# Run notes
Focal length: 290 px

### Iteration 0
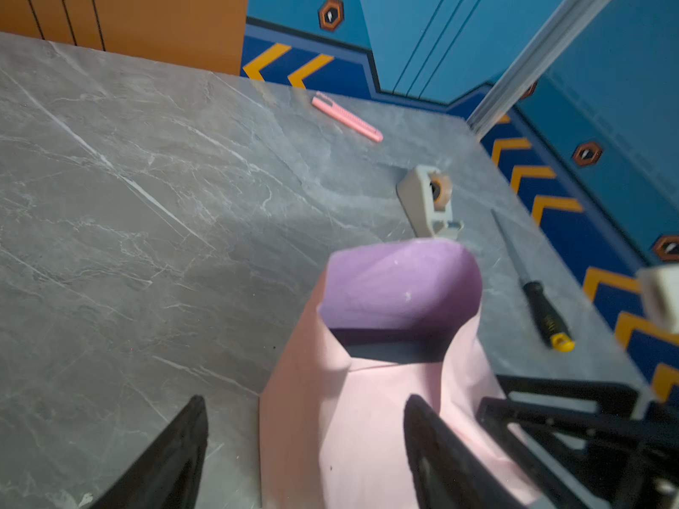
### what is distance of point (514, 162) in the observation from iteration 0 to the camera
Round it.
About 0.71 m


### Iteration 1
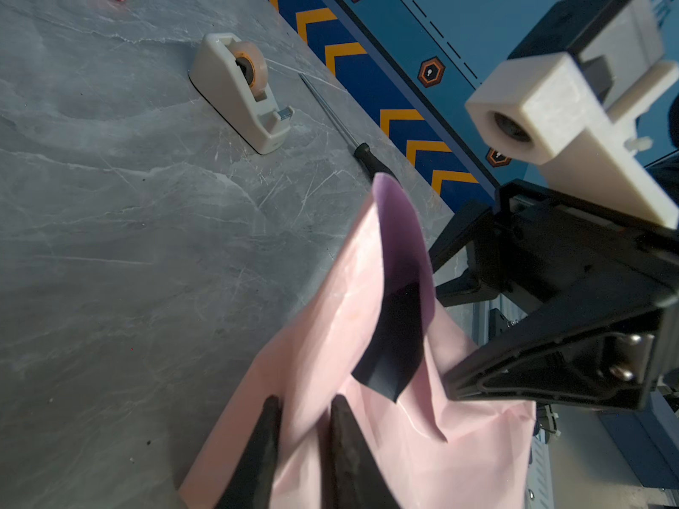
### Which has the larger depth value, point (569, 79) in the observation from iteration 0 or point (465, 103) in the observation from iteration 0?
Point (465, 103) in the observation from iteration 0

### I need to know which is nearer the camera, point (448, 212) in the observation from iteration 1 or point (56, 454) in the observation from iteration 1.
Point (56, 454) in the observation from iteration 1

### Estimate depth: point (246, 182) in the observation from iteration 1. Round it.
About 0.29 m

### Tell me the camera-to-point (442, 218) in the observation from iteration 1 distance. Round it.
About 0.56 m

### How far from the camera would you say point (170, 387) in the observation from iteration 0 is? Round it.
About 0.23 m

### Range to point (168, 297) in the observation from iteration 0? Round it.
About 0.26 m

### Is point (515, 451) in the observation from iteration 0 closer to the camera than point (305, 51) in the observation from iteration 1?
Yes

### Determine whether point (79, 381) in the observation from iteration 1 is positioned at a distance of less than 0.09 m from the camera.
No

